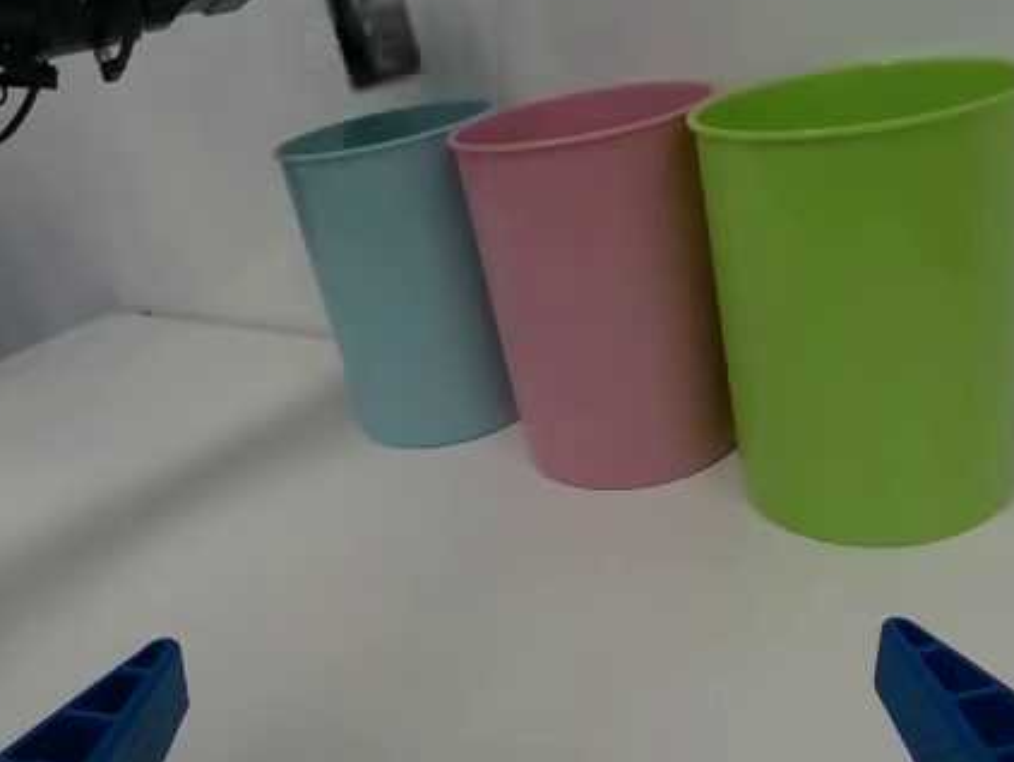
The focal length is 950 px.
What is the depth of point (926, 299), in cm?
40.2
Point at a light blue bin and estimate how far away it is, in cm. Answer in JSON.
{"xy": [385, 224], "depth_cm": 57.8}
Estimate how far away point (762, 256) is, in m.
0.431
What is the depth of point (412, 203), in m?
0.571
